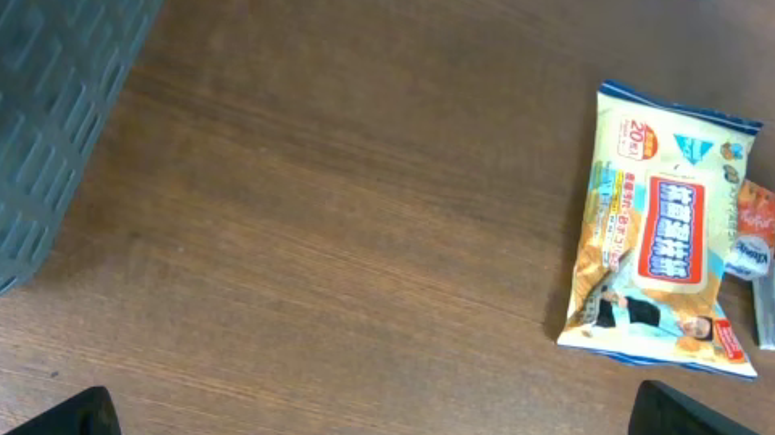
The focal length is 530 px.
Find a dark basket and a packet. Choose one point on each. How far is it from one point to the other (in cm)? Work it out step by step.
Dark basket: at (7, 18), depth ≈ 18.6 cm
Packet: at (672, 149), depth ≈ 41.1 cm
Difference in the image plane ≈ 36.6 cm
Depth difference = 41.1 - 18.6 = 22.5 cm
Straight-line distance = √(difference in the image plane² + depth difference²) = √(36.6² + 22.5²) = 43.0 cm
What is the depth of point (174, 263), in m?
0.353
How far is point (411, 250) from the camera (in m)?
0.389
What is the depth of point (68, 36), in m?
0.234
